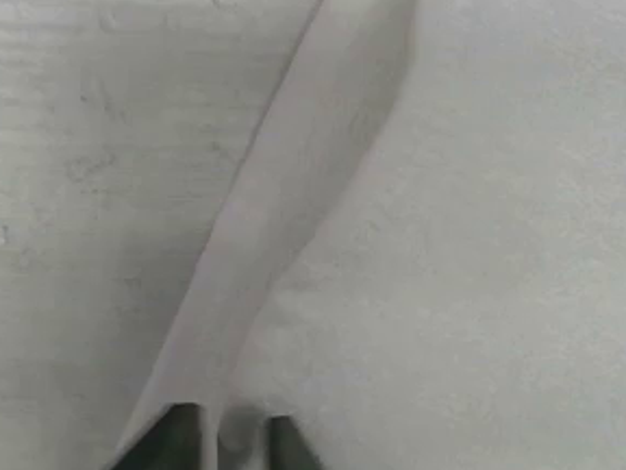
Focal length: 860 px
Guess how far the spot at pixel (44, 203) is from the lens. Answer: 6.4 inches.
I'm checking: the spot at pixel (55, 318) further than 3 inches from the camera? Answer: Yes.
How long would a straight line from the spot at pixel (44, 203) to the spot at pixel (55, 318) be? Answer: 0.9 inches.
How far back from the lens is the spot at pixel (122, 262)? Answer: 6.6 inches.
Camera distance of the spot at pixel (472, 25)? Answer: 7.0 inches.
